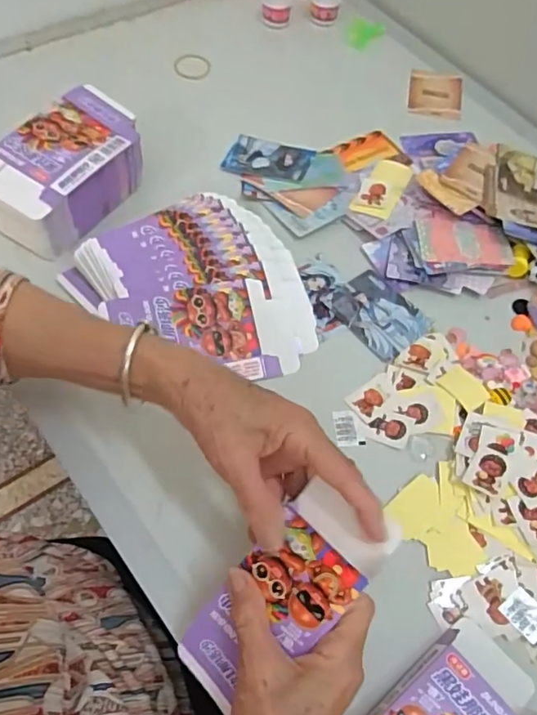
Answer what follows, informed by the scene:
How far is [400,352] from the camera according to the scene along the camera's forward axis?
0.463m

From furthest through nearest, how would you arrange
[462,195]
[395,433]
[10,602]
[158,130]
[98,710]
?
[158,130] > [462,195] > [395,433] > [98,710] > [10,602]

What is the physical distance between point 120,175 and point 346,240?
0.218 metres

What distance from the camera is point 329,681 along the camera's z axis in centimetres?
24.0

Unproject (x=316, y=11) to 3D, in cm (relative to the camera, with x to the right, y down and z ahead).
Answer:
(6.6, -42.2, 76.9)

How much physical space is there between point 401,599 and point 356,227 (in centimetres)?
35.9

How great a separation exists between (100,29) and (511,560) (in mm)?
748

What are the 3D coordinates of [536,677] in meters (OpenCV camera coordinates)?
(0.181, 0.215, 0.308)

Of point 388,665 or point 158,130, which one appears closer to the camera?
point 388,665

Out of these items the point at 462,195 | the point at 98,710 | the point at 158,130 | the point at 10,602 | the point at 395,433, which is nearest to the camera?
the point at 10,602

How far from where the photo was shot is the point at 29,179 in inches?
19.80

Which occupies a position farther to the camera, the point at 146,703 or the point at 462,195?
the point at 462,195

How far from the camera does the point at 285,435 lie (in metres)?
0.293

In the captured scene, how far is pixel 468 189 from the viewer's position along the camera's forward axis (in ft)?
1.816

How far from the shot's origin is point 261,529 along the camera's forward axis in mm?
286

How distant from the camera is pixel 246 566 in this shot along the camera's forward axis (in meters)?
0.296

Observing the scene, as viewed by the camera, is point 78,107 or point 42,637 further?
point 78,107

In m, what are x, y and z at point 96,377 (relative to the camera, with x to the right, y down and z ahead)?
(-0.105, 0.017, 0.336)

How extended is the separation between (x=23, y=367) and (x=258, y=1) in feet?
2.133

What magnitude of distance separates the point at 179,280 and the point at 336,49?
456 millimetres

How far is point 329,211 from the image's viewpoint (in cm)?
55.9

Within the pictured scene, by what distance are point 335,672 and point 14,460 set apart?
1012mm

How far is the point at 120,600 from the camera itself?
0.393m
